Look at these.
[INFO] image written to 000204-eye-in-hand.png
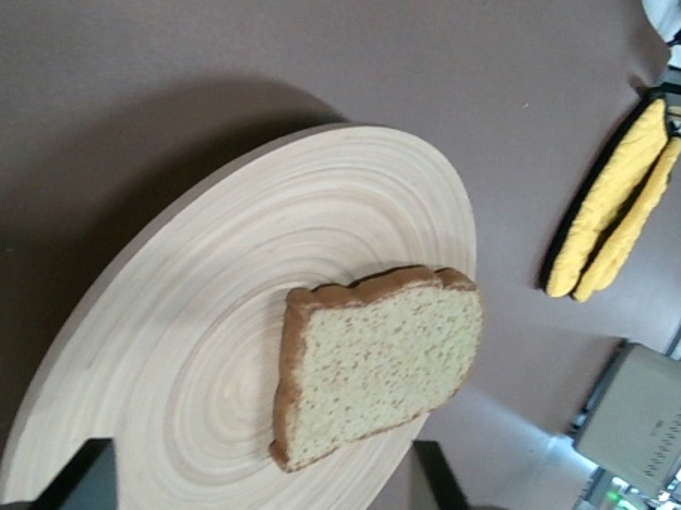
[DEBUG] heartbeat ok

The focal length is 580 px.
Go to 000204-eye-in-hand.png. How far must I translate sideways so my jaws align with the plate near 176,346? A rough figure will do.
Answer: left 4 cm
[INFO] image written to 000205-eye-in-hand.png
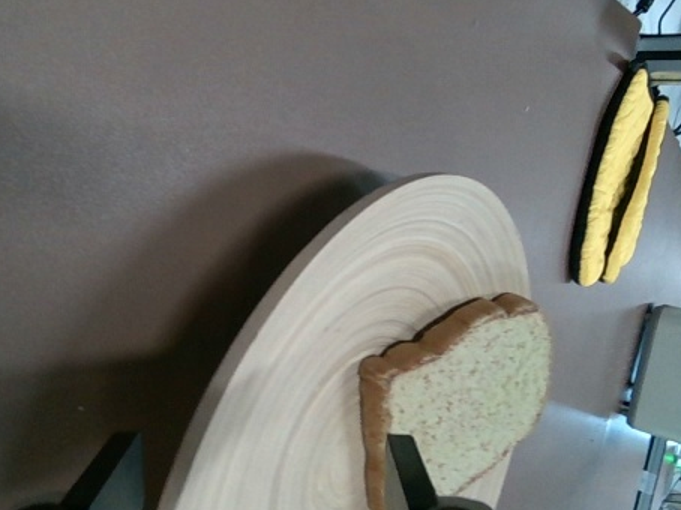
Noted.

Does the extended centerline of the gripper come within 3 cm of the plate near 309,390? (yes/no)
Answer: yes
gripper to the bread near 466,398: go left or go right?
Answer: right
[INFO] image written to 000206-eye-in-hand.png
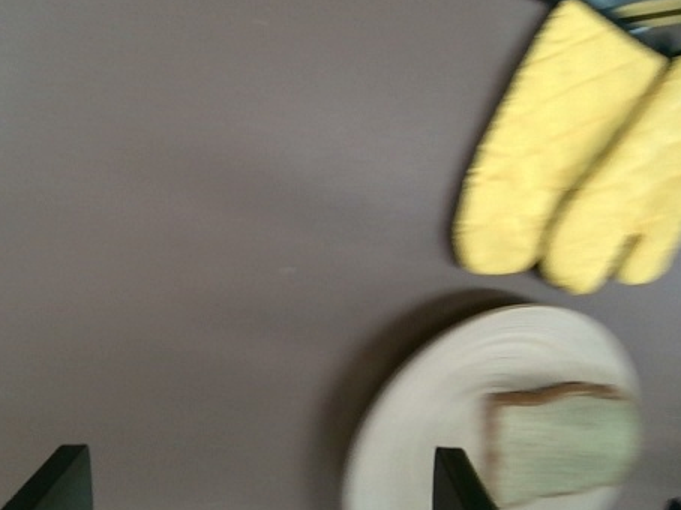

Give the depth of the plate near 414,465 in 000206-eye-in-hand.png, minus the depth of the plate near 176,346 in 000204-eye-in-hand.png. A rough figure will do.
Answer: 26 cm
